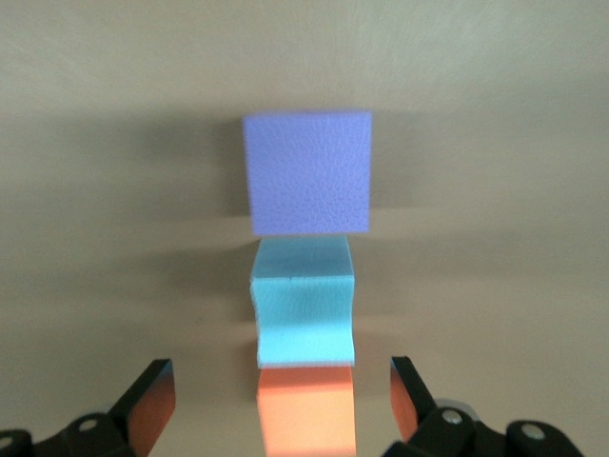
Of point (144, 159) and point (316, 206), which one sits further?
point (144, 159)

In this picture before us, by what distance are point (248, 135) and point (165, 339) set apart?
0.202 metres

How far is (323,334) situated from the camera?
0.209 meters

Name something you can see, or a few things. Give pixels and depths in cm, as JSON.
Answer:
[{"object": "blue block", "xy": [304, 314], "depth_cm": 20.4}, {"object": "orange block", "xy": [306, 414], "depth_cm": 24.2}, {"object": "purple block", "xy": [307, 173], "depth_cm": 18.2}]

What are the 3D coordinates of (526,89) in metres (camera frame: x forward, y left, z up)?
(0.223, -0.135, 0.086)

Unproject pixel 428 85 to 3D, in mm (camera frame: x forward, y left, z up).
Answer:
(224, -74, 88)

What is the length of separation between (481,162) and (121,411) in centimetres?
23.7

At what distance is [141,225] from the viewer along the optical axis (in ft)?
0.858

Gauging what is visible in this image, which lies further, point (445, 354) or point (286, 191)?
point (445, 354)

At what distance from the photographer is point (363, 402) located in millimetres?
320

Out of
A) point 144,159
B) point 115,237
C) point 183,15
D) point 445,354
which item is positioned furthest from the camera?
point 445,354

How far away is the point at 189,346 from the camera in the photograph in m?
0.300

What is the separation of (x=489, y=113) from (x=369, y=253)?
4.71 inches

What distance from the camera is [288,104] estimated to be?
0.229 metres

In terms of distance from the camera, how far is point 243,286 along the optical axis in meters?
0.278

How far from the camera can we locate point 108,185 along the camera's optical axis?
25.1 centimetres

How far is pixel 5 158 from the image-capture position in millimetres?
245

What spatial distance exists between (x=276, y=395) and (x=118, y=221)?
163 millimetres
